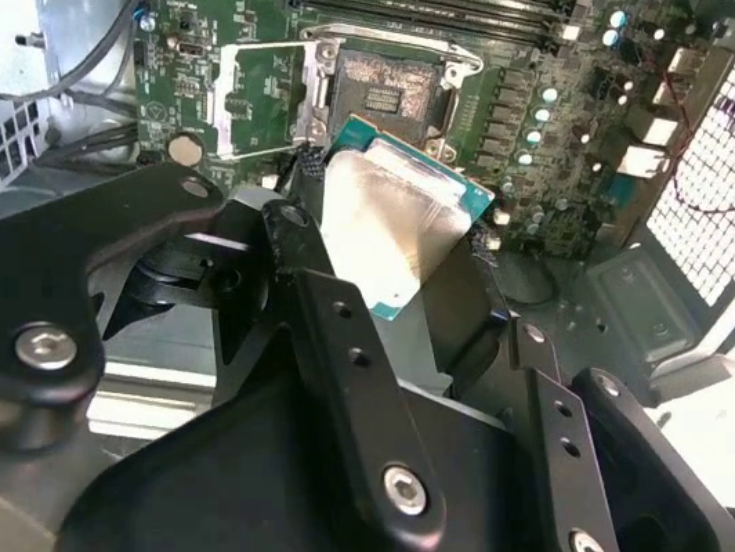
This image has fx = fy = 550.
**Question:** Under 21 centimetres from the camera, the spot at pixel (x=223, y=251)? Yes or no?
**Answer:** Yes

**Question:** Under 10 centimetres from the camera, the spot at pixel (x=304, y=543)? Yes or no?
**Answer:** Yes

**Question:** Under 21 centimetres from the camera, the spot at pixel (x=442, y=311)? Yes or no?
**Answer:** Yes

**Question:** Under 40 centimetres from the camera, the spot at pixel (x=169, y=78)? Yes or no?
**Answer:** Yes

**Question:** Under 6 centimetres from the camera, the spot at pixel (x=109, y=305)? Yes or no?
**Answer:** No

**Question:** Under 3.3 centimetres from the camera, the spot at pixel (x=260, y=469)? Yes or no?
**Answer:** No

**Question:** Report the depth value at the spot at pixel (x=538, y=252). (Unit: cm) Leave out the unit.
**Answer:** 38

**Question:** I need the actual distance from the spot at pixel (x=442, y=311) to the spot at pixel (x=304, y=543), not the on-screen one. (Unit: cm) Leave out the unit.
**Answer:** 9

